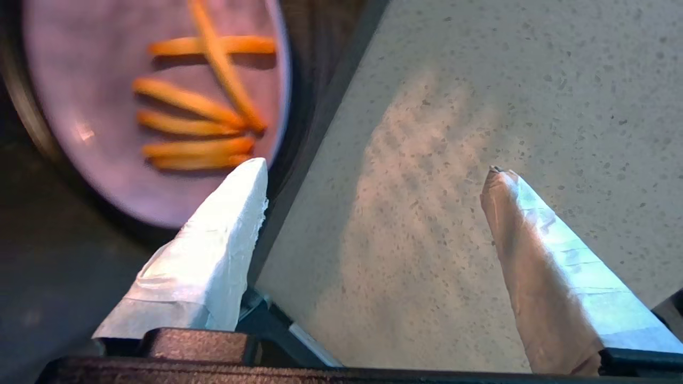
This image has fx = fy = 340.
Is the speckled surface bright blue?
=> No, the speckled surface is greyish-beige.
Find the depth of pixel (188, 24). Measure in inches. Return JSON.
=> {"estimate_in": 8.2}
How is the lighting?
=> Uneven, with a warm patch and shadows.
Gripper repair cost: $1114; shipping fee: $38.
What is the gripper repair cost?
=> $1114
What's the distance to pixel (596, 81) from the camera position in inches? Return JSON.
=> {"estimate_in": 7.7}
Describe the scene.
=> A wrist-camera view shows two gripper fingers wrapped in pale, shiny tape above a speckled grey surface. At the upper left, a pinkish-purple plate holds several orange, fry-like sticks. The area around the plate is dark.
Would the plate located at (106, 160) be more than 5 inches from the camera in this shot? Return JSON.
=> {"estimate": true}
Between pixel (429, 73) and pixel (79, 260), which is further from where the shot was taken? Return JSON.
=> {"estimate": "pixel (79, 260)"}
